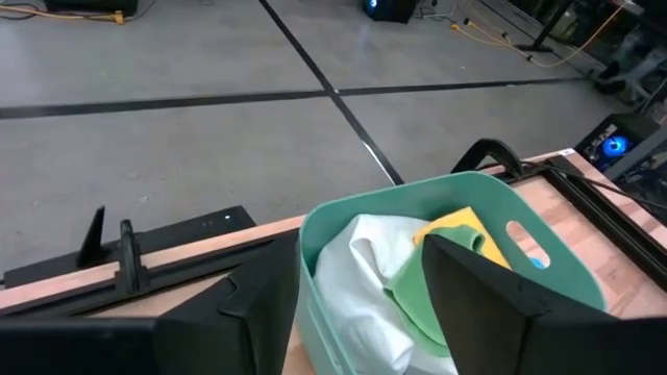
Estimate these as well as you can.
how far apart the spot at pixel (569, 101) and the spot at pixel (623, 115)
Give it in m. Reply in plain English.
Straight-line distance, the spot at pixel (569, 101) to the spot at pixel (623, 115): 1.60 m.

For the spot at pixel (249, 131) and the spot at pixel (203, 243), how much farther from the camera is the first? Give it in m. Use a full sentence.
The depth of the spot at pixel (249, 131) minus the depth of the spot at pixel (203, 243) comes out to 1.43 m.

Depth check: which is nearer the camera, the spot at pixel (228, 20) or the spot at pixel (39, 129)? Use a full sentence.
In the comparison between the spot at pixel (228, 20) and the spot at pixel (39, 129), the closer to the camera is the spot at pixel (39, 129).

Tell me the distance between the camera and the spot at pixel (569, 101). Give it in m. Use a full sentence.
From the viewpoint of this photo, the spot at pixel (569, 101) is 3.52 m away.

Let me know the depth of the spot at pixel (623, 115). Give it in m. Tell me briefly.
The depth of the spot at pixel (623, 115) is 2.12 m.

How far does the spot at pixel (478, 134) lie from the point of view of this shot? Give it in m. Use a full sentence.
The spot at pixel (478, 134) lies at roughly 2.50 m from the camera.

